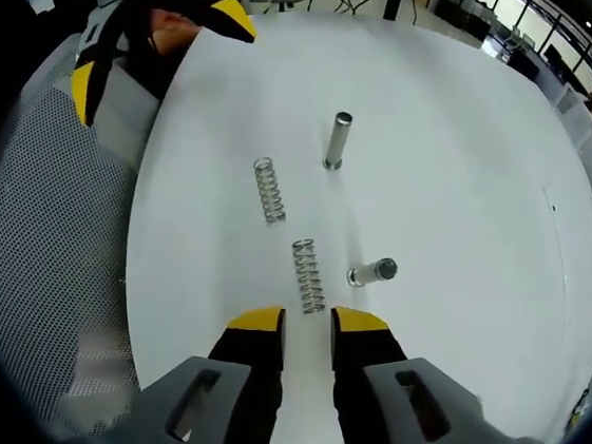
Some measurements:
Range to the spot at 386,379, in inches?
About 2.0 inches from the camera.

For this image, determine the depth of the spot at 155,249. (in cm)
About 16.1 centimeters from the camera.

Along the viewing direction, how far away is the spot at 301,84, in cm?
Somewhere near 22.2 centimeters.

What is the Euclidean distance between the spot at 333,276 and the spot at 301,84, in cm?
Estimated: 20.8 centimeters.

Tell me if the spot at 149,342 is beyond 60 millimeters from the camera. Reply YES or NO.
YES

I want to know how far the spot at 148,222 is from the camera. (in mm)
Roughly 168 millimeters from the viewpoint.

